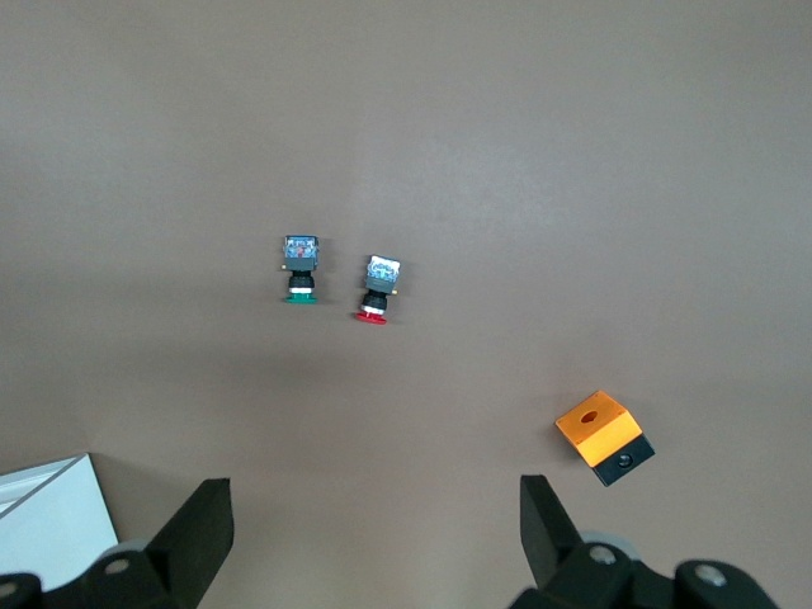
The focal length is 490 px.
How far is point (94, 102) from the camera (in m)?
0.547
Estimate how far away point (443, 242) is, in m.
0.588
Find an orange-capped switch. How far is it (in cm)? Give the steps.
Position in the image: (602, 430)
Endpoints: (581, 402), (630, 470)
Span in pixels = sqrt((630 - 581)**2 + (470 - 402)**2) = 84 px
Physical span ~ 9.4 cm
Distance = focal length * physical span / span in pixels = 490 * 9.4 / 84 = 54.8 cm
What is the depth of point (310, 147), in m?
0.564
